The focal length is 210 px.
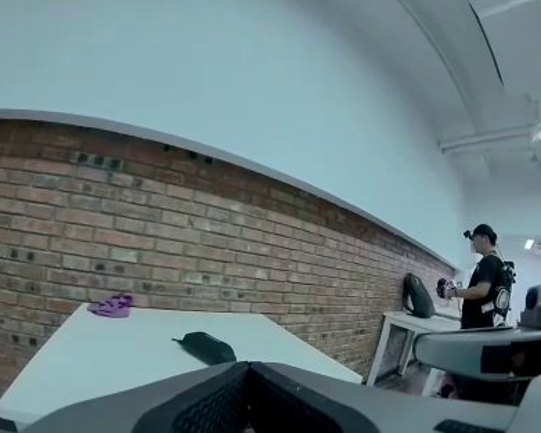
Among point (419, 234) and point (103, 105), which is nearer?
point (103, 105)

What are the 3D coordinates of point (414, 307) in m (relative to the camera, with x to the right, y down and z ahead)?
(1.364, 0.775, 1.635)

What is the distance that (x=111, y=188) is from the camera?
69.4 cm

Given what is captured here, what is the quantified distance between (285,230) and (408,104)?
6.576 ft

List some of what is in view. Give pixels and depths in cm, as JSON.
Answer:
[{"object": "brick wall", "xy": [151, 242], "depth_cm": 75.1}, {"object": "white table", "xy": [80, 360], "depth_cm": 26.9}]

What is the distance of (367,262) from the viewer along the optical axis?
148.6 centimetres

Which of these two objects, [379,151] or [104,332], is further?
[379,151]

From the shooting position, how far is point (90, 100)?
1.845ft

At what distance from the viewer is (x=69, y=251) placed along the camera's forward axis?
1.885ft

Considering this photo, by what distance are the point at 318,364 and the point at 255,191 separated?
793mm

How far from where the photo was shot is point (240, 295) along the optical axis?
3.032ft

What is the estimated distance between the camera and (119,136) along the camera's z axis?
2.396ft

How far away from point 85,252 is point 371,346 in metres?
2.081

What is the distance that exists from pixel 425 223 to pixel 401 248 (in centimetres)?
36.7

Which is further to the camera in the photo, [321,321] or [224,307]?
[321,321]

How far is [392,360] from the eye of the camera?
1730 millimetres

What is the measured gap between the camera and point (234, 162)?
0.908 meters

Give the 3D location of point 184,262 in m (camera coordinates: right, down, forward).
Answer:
(-0.359, 0.184, 0.810)
